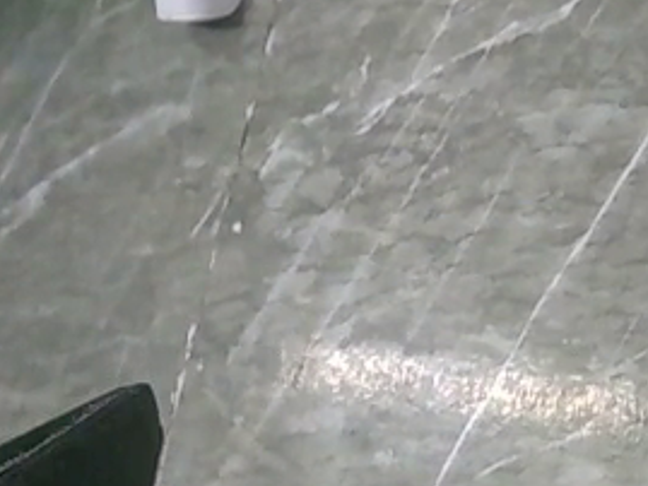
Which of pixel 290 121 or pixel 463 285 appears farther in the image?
pixel 290 121

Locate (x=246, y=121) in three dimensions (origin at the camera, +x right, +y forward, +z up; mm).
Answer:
(-33, 436, 54)

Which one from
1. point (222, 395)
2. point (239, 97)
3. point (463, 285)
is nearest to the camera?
point (463, 285)

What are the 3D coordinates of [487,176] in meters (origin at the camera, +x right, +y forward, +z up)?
(0.065, 0.370, 0.026)

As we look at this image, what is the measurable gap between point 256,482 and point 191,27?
8.74 inches

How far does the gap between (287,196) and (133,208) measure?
0.08 metres

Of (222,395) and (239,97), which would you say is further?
(239,97)

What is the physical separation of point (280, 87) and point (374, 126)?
5.4cm

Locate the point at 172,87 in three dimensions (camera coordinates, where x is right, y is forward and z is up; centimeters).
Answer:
(-7.0, 46.5, 7.3)

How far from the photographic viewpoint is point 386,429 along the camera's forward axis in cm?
35.6

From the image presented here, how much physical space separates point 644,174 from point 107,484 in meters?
0.26

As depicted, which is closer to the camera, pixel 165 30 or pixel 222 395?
pixel 222 395

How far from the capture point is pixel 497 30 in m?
0.39

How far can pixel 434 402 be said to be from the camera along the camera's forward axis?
13.78 inches

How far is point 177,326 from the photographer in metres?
0.42

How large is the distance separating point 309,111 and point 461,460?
0.17 m

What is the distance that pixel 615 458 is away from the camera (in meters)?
0.31

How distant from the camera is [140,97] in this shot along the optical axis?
1.549ft

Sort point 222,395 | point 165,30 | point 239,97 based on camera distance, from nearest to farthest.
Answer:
point 222,395 → point 239,97 → point 165,30

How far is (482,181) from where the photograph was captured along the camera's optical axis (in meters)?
0.37

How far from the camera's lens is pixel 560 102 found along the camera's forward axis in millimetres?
365

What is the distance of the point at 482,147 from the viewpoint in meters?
0.38

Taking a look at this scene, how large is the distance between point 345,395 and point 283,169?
4.20 inches
